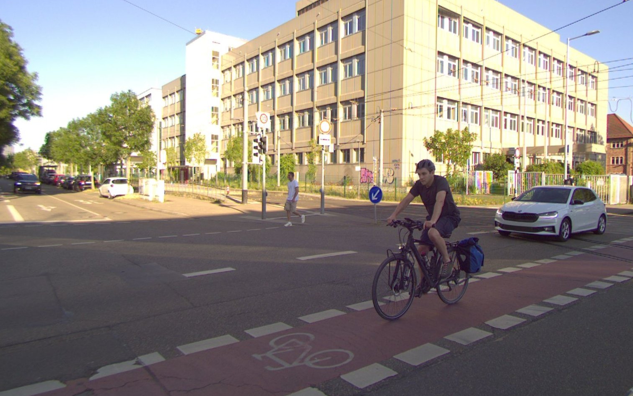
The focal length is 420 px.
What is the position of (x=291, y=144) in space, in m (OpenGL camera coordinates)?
(-3.29, 6.83, -54.54)

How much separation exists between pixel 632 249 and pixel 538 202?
2312 mm

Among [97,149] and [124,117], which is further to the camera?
[97,149]

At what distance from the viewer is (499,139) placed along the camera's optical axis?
5181 centimetres

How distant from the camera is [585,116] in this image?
68895mm

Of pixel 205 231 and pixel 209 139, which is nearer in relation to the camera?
pixel 205 231

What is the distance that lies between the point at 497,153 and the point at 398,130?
12.2 m

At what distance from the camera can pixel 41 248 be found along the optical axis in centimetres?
925

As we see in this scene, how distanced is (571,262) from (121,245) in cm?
955

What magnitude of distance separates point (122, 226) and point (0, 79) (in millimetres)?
13671

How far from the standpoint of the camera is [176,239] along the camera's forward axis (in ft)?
35.6

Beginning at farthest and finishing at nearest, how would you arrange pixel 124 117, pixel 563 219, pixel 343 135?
pixel 343 135
pixel 124 117
pixel 563 219

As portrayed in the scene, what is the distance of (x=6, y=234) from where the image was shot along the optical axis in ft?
37.3

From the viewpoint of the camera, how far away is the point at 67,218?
16.2m

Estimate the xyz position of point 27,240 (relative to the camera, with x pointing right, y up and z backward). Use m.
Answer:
(-7.32, -1.02, -10.42)

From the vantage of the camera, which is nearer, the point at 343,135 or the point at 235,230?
the point at 235,230

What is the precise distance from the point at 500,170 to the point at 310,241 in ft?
127

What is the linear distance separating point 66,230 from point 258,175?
42.6m

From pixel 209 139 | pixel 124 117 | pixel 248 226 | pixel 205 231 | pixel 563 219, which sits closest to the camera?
pixel 563 219

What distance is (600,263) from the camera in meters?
7.91

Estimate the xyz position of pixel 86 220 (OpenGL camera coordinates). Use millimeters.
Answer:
(-8764, -810, -15711)

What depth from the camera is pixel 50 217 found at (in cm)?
1621

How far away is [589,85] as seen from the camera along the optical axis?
69.3m
